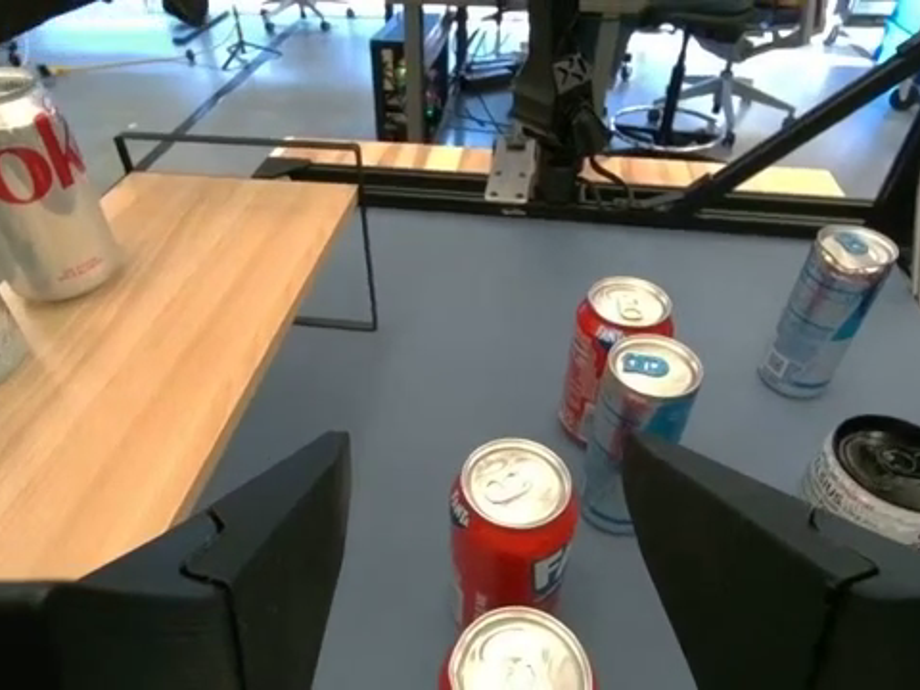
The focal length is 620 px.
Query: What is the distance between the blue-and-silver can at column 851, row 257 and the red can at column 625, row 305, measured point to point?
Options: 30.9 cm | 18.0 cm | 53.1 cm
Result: 18.0 cm
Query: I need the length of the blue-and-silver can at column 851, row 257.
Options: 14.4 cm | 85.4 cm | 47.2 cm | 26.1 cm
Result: 14.4 cm
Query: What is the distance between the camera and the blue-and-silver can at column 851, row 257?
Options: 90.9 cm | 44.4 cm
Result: 44.4 cm
